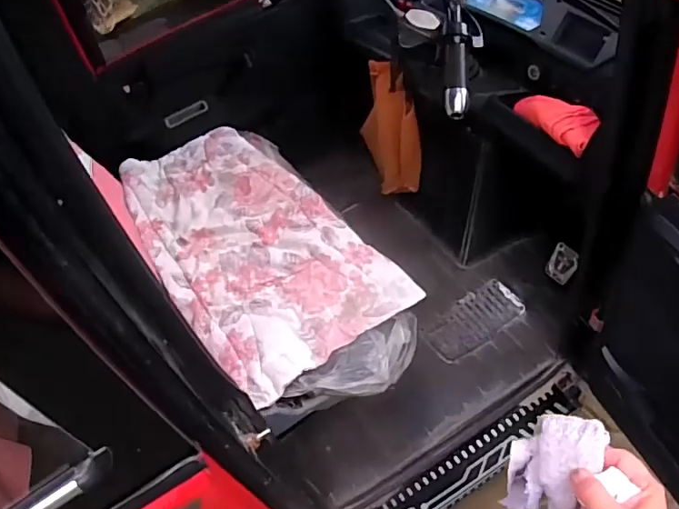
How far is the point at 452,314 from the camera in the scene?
48.10 inches

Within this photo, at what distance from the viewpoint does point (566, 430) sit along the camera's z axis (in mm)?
402

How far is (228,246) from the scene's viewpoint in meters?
1.058

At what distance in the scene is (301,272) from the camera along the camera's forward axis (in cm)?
96.5

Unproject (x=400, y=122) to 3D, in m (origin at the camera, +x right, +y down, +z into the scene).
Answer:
(0.120, -0.272, 1.119)

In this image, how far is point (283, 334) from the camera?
87.6cm

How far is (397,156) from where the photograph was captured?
120.9 centimetres

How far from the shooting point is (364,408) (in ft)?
3.663

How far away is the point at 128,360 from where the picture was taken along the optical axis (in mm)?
398

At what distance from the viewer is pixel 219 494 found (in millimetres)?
565

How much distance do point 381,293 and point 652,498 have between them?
586mm

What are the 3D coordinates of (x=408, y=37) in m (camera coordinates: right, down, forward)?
(0.126, -0.421, 1.014)

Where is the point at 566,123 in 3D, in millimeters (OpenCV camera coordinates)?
(378, -233, 879)
